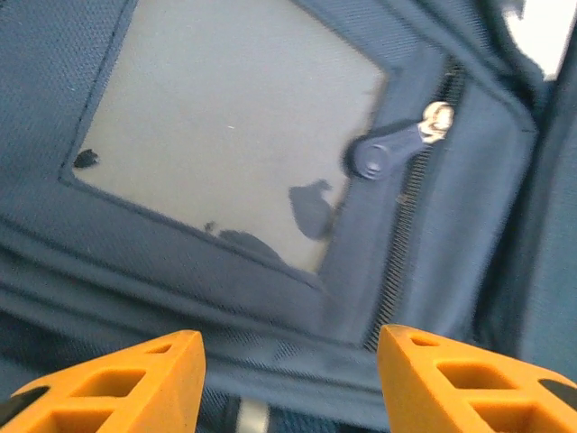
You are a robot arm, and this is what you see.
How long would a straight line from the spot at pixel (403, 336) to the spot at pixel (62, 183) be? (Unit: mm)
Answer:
97
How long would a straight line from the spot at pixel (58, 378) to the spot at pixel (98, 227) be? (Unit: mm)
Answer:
44
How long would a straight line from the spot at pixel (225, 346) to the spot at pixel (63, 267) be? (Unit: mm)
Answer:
54
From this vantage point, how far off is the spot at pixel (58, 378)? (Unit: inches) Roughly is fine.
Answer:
3
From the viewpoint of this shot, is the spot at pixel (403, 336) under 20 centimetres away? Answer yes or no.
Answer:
yes
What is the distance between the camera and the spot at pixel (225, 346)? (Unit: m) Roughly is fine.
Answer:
0.11
